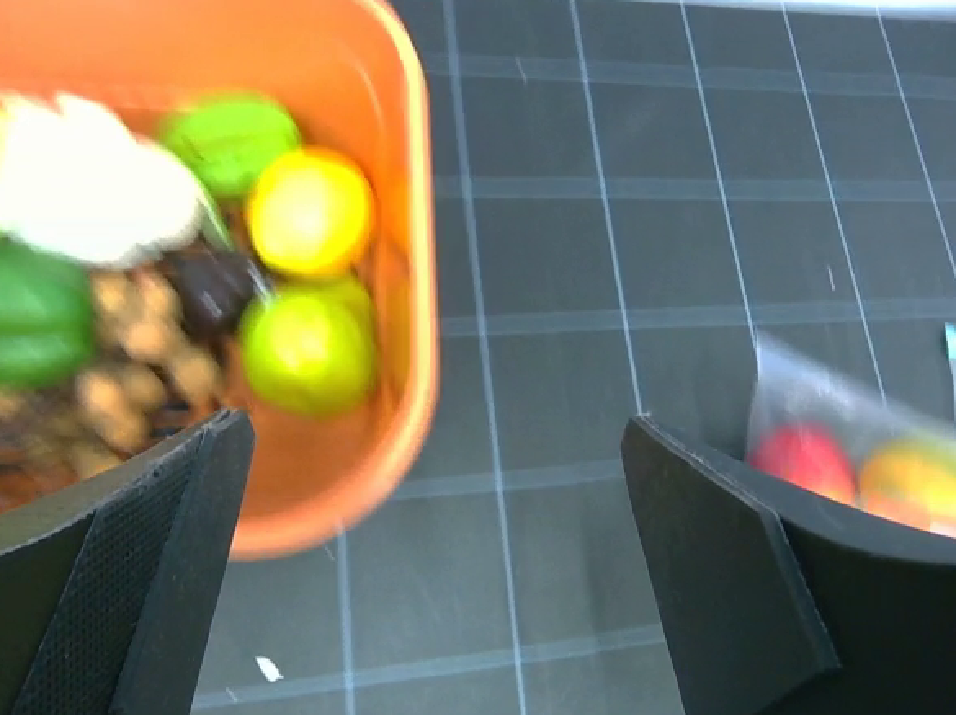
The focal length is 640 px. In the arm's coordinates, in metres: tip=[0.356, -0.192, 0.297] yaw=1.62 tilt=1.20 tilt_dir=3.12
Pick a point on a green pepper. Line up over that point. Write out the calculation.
Green pepper: pixel (8, 307)
Spot straight below the gripper: (390, 482)
Error right in the picture: about -0.171 m
Error up in the picture: about 0.081 m
Picture right, in the arm's axes = (cos(yaw), sin(yaw)) = (cos(1.62), sin(1.62)) = (-0.049, 0.999)
Picture up, in the arm's axes = (-sin(yaw), cos(yaw)) = (-0.999, -0.049)
Move = error right * picture right + error up * picture up = -0.171 * (-0.049, 0.999) + 0.081 * (-0.999, -0.049) = (-0.073, -0.175) m
Target = tip + move = (0.356, -0.192) + (-0.073, -0.175) = (0.283, -0.367) m
Distance to move = sqrt((-0.073)^2 + (-0.175)^2) = 0.190 m
Already lined up (within 0.02 m)? 0.190 >= 0.02, so no
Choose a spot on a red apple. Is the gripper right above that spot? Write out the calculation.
Red apple: pixel (803, 454)
Spot straight below the gripper: (390, 482)
Error right in the picture: about 0.268 m
Error up in the picture: about 0.032 m
Picture right, in the arm's axes = (cos(yaw), sin(yaw)) = (cos(1.62), sin(1.62)) = (-0.049, 0.999)
Picture up, in the arm's axes = (-sin(yaw), cos(yaw)) = (-0.999, -0.049)
Move = error right * picture right + error up * picture up = 0.268 * (-0.049, 0.999) + 0.032 * (-0.999, -0.049) = (-0.045, 0.266) m
Target = tip + move = (0.356, -0.192) + (-0.045, 0.266) = (0.311, 0.074) m
Distance to move = sqrt((-0.045)^2 + 0.266^2) = 0.270 m
Lined up (within 0.02 m)? 0.270 >= 0.02, so no
